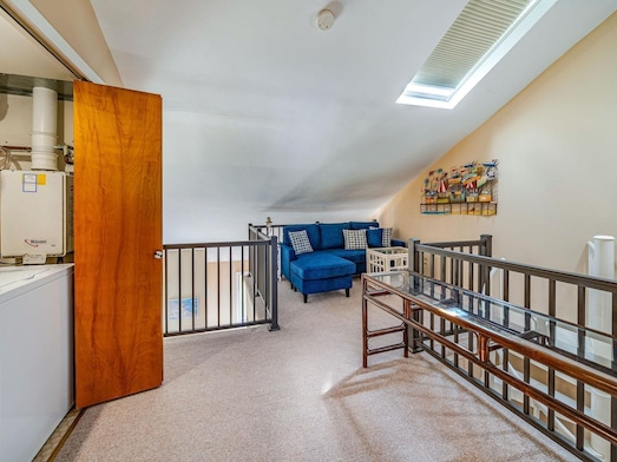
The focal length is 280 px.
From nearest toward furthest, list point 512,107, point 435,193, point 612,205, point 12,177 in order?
1. point 12,177
2. point 612,205
3. point 512,107
4. point 435,193

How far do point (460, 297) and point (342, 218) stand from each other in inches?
168

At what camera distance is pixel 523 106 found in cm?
333

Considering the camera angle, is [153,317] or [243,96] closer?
[153,317]

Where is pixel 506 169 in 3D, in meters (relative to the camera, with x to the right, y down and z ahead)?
(2.50, -0.78, 3.52)

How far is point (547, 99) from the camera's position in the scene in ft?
10.1

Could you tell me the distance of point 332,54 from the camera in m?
2.46

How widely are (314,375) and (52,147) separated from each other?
8.26 ft

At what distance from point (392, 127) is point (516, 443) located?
3.26 m

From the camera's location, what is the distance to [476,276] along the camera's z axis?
3.79 meters

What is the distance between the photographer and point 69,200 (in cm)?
195

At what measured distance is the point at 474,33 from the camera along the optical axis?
2.78m

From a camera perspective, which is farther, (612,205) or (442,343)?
(612,205)

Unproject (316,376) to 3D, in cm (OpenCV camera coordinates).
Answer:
(6, 114, 216)

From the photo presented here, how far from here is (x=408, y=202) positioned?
17.6 ft

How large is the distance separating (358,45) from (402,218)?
12.2 feet

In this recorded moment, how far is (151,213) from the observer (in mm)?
1931

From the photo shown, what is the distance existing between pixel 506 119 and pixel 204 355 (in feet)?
14.4

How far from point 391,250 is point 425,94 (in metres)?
2.49

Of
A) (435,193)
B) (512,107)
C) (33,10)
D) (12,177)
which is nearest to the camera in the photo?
(33,10)

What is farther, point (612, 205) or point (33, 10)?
point (612, 205)

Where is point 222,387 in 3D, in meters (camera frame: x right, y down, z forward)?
(-0.64, 1.15, 2.03)

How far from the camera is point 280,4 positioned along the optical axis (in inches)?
79.3
